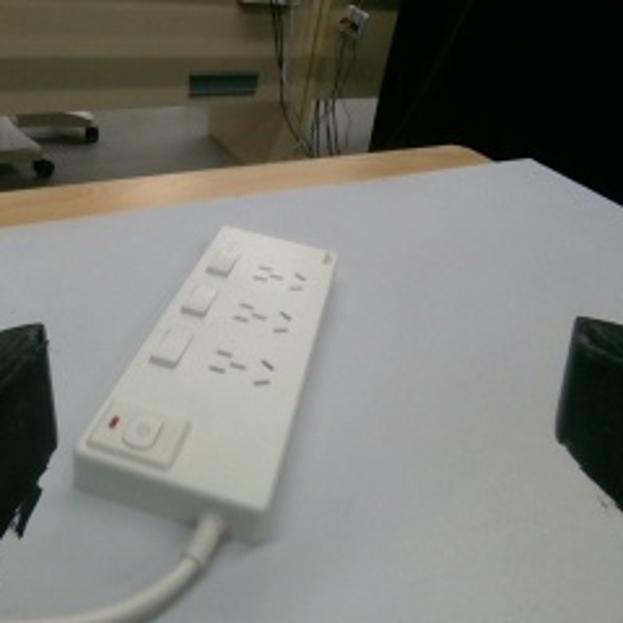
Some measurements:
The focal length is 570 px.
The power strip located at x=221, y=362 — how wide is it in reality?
Somewhere near 8.5 cm.
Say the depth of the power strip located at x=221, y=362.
That's 29.1 cm.
